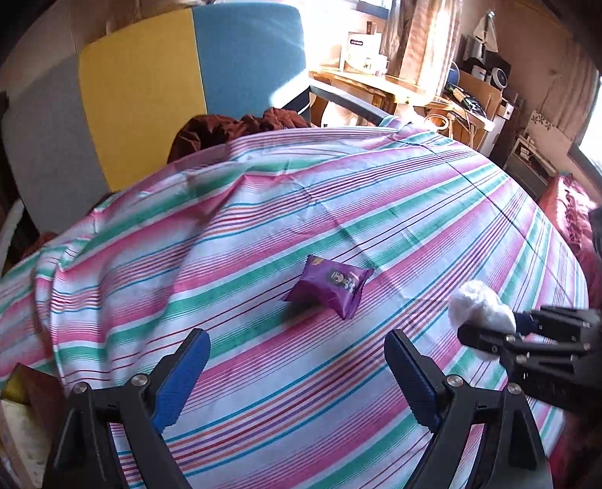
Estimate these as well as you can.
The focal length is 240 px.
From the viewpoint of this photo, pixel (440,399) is 57 mm away.
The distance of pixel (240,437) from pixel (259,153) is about 302 mm.
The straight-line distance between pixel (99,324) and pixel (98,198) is 651 mm.
